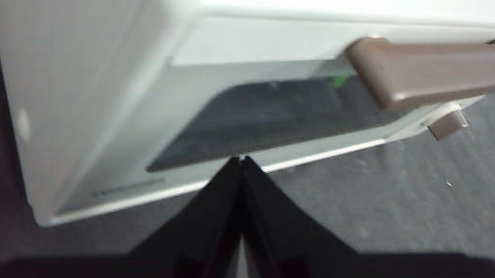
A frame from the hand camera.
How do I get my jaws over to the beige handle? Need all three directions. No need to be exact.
Estimate: 9 centimeters to the right, 1 centimeter up and 6 centimeters forward.

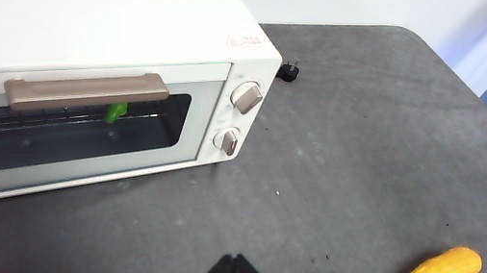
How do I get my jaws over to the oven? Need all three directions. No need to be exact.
Estimate: 12 centimeters to the left, 1 centimeter up and 26 centimeters forward.

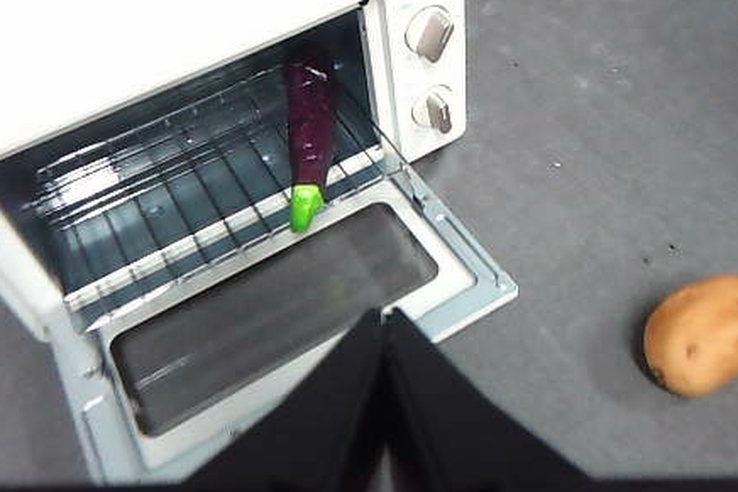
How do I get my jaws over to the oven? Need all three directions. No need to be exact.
Estimate: 14 centimeters to the left, 0 centimeters up and 39 centimeters forward.

